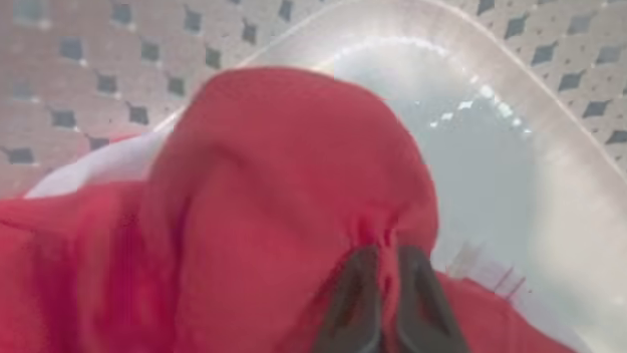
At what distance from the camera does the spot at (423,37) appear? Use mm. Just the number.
166
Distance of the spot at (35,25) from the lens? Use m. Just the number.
0.134
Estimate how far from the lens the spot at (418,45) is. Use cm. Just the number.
17.0
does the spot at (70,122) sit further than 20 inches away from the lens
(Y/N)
N
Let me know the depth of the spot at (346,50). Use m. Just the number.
0.181
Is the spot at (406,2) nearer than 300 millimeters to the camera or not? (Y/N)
Y
